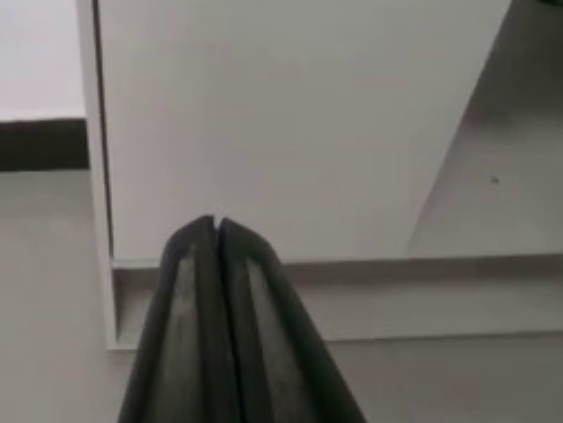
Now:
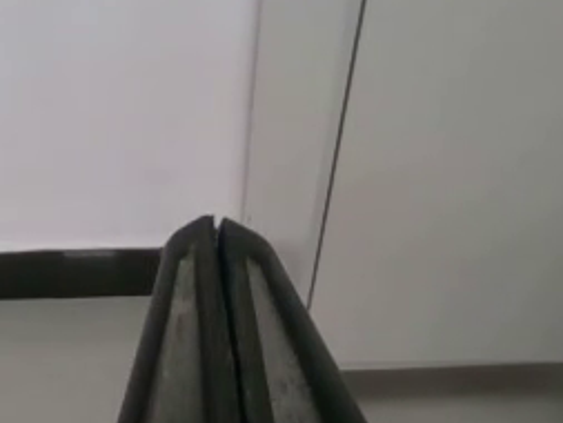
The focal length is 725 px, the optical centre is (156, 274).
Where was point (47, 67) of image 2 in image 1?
out of view
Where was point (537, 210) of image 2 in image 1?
[344, 90]
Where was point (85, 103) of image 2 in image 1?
out of view
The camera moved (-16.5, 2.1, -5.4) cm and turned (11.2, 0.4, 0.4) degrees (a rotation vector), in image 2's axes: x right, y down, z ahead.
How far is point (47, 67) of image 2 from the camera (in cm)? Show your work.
Match in image 1: out of view, so can't triangulate
Depth by eye ≈ 70.2 cm
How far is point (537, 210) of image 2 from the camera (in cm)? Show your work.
Match in image 1: (344, 90)
Lens distortion: small
Without the rotation = (344, 90) rotated by (-11.2, -0.4, -0.4) degrees = (332, 234)
Shift in x = 332 - 537 = -205 px
Pixels from centre = 332 - 156 = 176 px
Depth = (focal length × move right - pixels from centre × move ahead) / shift = (725 × (-16.5) - 176 × (-5.4)) / (-205) = (-11962.5 - (-950.4)) / (-205) = -11012.1 / (-205) = 53.7 cm
